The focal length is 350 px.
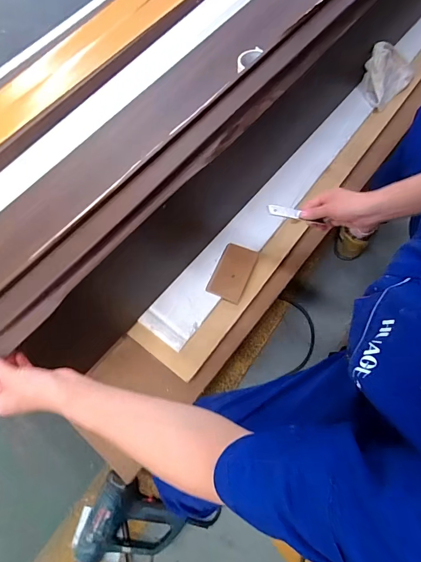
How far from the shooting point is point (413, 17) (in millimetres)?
1165

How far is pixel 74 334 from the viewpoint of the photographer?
71.5 cm

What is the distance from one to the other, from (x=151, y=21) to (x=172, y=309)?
1.066 metres

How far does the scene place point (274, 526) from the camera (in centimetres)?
28.6

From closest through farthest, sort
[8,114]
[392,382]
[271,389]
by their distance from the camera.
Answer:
[392,382] → [271,389] → [8,114]

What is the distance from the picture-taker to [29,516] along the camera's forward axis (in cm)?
80.1

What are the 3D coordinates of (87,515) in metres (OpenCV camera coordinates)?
(-0.284, 0.543, 0.801)

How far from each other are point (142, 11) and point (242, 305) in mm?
1131

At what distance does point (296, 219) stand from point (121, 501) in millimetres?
704

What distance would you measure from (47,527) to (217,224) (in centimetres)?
81.6

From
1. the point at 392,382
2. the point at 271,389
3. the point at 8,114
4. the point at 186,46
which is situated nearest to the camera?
the point at 392,382

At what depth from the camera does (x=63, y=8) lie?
72.52 inches

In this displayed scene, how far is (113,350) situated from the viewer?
74.9cm

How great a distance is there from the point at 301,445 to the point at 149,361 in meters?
0.500

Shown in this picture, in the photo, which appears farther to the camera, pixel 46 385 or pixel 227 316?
pixel 227 316

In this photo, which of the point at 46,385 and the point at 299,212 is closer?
the point at 46,385

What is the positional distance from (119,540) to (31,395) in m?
0.567

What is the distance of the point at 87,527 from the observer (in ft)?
2.502

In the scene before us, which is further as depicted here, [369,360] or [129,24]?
[129,24]

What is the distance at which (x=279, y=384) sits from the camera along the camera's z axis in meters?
0.492

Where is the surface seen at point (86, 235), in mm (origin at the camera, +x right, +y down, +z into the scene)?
(-182, -66, 507)

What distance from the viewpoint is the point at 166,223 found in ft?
2.610

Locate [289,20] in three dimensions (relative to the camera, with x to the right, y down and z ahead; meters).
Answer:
(0.295, -0.973, 1.293)
